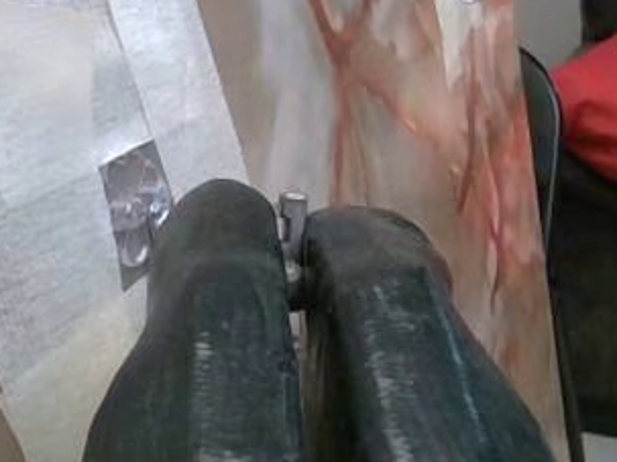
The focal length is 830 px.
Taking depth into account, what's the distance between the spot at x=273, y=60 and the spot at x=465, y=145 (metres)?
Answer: Approximately 0.213 metres
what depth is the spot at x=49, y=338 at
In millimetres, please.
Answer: Approximately 136 millimetres
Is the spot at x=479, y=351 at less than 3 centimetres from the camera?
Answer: No
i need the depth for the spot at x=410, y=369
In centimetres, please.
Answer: Approximately 6.4 centimetres
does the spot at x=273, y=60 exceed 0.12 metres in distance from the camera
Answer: Yes
